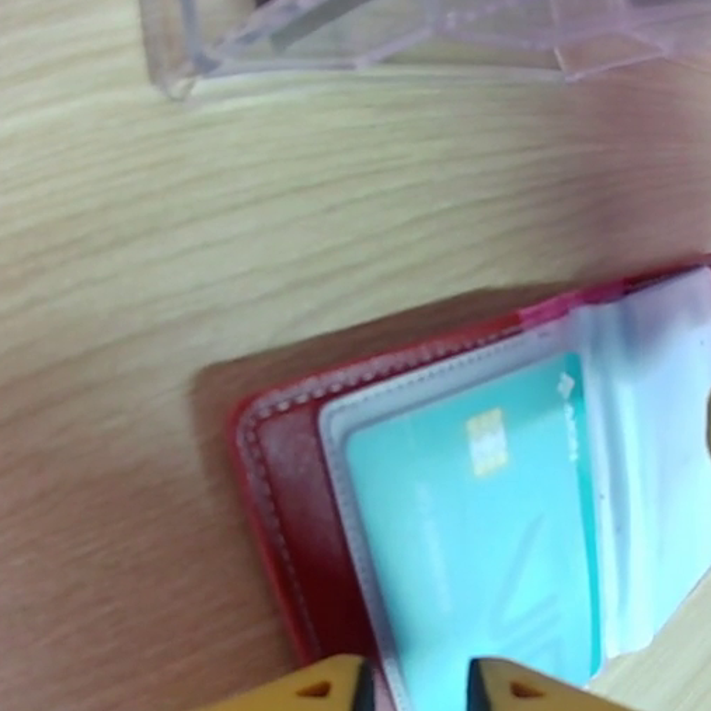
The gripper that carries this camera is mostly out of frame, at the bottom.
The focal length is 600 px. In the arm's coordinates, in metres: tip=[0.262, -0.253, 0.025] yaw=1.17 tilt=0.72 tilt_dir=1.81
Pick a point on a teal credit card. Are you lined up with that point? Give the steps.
Teal credit card: pixel (476, 542)
Where the gripper would land if lowered vertically: (391, 654)
Error right in the picture ≈ 0.017 m
Error up in the picture ≈ 0.018 m
Picture right, in the arm's axes = (cos(yaw), sin(yaw)) = (cos(1.17), sin(1.17)) = (0.390, 0.921)
Picture up, in the arm's axes = (-sin(yaw), cos(yaw)) = (-0.921, 0.390)
Move = error right × picture right + error up × picture up = 0.017 × (0.390, 0.921) + 0.018 × (-0.921, 0.390) = (-0.010, 0.023) m
New position = tip + move = (0.262, -0.253) + (-0.010, 0.023) = (0.252, -0.230) m
Distance to move = √((-0.010)² + 0.023²) = 0.025 m
Lined up (within 0.02 m)? 0.025 ≥ 0.02, so no
